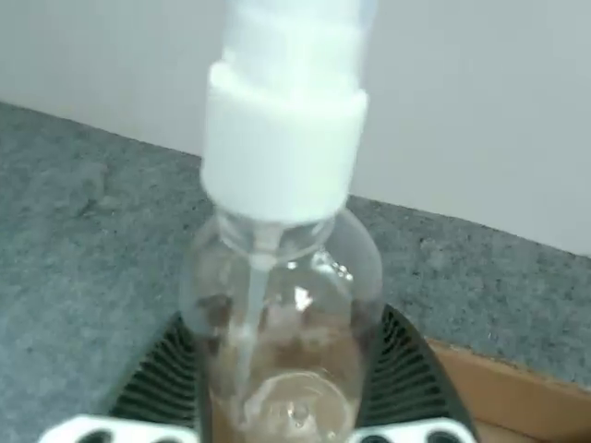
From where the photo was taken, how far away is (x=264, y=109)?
0.082m

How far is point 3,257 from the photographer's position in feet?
0.777

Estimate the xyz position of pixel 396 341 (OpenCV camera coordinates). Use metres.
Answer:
(0.021, 0.028, 0.098)

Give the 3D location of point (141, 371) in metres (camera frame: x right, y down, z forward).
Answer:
(-0.033, 0.030, 0.083)

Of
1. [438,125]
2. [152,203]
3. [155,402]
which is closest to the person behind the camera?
[155,402]

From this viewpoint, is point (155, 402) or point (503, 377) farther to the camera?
point (503, 377)

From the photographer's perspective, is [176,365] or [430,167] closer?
[176,365]

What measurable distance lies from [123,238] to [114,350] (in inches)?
2.88

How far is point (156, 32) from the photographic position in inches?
10.01

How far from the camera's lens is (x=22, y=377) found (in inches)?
7.45

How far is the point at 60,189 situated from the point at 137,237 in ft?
0.246

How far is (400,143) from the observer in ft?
0.790

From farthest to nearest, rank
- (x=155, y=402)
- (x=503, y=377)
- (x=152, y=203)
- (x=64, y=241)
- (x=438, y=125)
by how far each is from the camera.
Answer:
1. (x=152, y=203)
2. (x=64, y=241)
3. (x=438, y=125)
4. (x=503, y=377)
5. (x=155, y=402)

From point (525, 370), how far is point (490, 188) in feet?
0.376

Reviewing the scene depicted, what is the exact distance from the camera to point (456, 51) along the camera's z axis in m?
0.197

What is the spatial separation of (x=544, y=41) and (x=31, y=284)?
0.279 meters

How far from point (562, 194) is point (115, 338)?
24.2cm

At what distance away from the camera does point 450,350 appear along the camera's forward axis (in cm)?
16.0

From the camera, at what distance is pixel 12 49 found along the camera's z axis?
0.312 m

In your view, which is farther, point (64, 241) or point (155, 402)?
point (64, 241)

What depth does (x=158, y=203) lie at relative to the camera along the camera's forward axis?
0.270m

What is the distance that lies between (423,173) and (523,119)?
0.060m

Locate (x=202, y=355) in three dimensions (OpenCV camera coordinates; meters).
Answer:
(-0.024, 0.031, 0.096)
